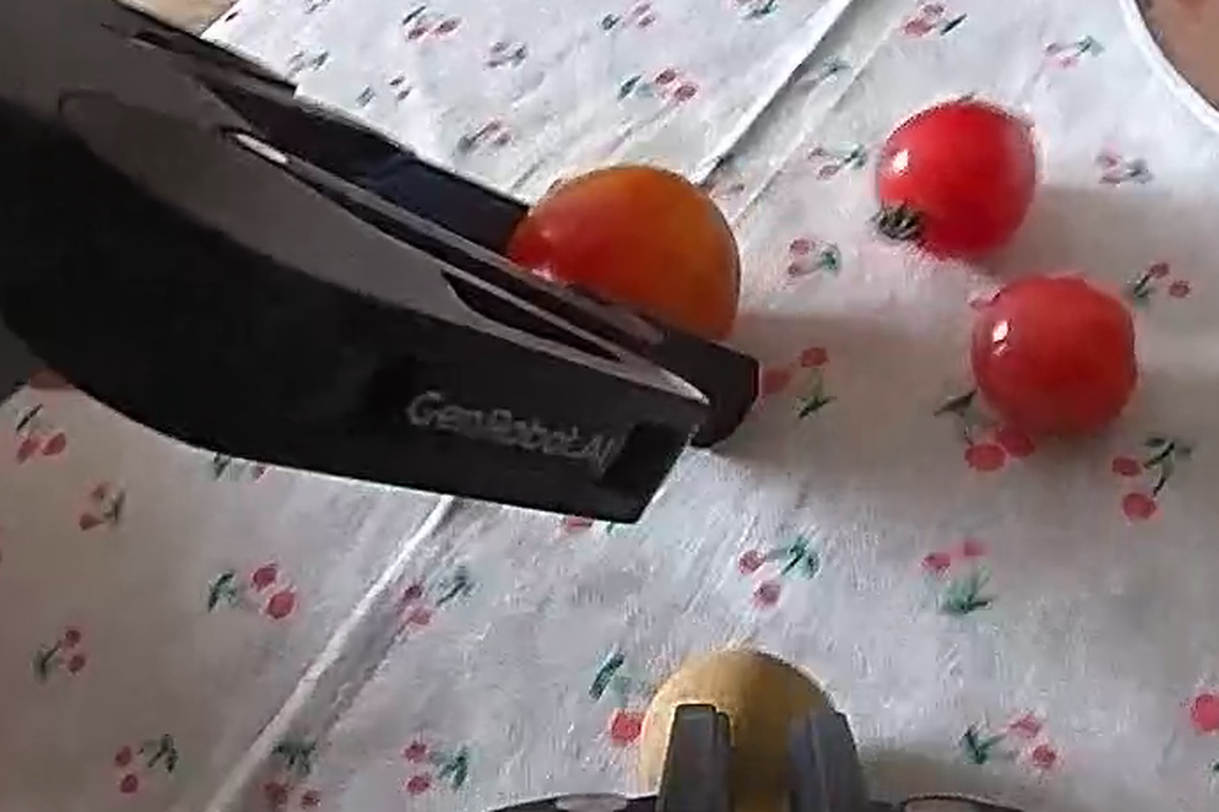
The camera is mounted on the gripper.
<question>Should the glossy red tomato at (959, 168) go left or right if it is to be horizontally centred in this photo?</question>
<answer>Left.</answer>
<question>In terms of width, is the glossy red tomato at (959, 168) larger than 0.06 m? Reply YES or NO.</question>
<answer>NO.</answer>
